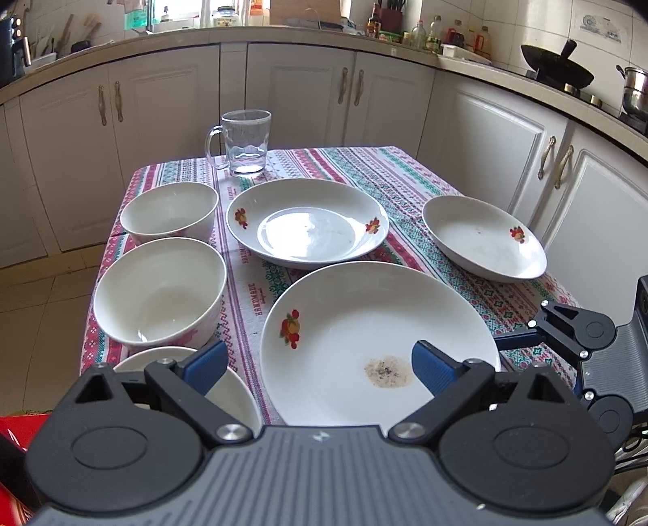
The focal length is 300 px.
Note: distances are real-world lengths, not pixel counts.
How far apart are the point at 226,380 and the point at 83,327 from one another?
102.2 centimetres

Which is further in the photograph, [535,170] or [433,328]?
[535,170]

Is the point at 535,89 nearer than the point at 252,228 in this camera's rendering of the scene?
No

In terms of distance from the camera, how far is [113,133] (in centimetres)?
74.6

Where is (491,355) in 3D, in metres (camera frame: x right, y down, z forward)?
(0.134, 0.065, 0.203)

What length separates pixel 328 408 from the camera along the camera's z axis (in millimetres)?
191

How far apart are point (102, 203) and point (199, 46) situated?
649mm

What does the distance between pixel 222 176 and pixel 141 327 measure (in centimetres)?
31.4

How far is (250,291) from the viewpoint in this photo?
278mm

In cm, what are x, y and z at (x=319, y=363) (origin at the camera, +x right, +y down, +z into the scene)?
(-0.1, 6.9, 22.1)

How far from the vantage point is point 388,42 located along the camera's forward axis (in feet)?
2.68

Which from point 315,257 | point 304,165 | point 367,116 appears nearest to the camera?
point 315,257

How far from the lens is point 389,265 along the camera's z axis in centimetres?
27.0

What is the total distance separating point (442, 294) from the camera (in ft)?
0.83

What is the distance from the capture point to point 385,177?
504 millimetres

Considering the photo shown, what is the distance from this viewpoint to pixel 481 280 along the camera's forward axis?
0.32 metres

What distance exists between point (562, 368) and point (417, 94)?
116.5cm

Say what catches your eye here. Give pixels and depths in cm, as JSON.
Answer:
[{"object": "big plate", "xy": [377, 344], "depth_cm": 23.9}, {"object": "counter", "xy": [405, 170], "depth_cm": 54.1}]
